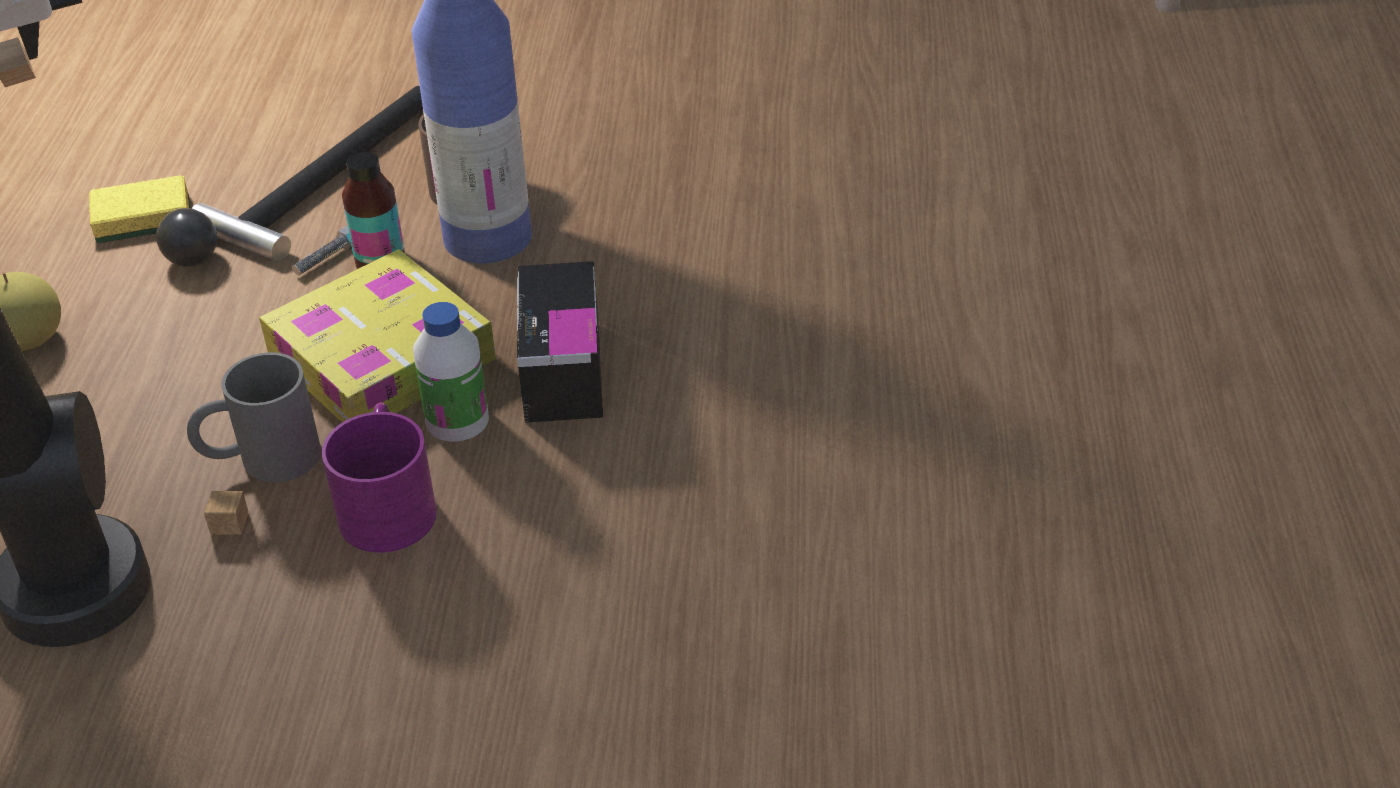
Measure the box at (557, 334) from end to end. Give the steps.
Actual size ≈ 14.4 cm
Endpoints: (553, 264), (562, 419)
Size in pixels = √((562 - 553)² + (419 - 264)²) = 155 px
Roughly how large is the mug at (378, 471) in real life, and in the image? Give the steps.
Actual size ≈ 11.2 cm
Endpoints: (365, 414), (396, 549)
Size in pixels = √((396 - 365)² + (549 - 414)²) = 139 px
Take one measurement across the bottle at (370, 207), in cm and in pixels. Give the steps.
Actual size ≈ 10.3 cm
Endpoints: (360, 152), (380, 257)
Size in pixels = √((380 - 360)² + (257 - 152)²) = 107 px
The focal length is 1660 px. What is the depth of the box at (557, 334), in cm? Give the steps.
Depth = focal length × actual size / size in pixels = 1660 × 14.4 / 155 = 154.2 cm
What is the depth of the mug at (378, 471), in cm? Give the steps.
Depth = focal length × actual size / size in pixels = 1660 × 11.2 / 139 = 133.8 cm
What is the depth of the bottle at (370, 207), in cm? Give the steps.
Depth = focal length × actual size / size in pixels = 1660 × 10.3 / 107 = 159.8 cm
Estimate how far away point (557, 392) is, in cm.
142.8
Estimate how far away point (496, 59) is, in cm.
148.7
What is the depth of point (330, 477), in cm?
130.2
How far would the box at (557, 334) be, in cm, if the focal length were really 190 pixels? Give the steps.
Depth = focal length × actual size / size in pixels = 190 × 14.4 / 155 = 17.7 cm
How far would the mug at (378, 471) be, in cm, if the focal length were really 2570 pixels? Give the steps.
Depth = focal length × actual size / size in pixels = 2570 × 11.2 / 139 = 207.1 cm
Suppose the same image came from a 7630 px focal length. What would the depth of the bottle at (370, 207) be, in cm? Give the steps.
Depth = focal length × actual size / size in pixels = 7630 × 10.3 / 107 = 734.5 cm
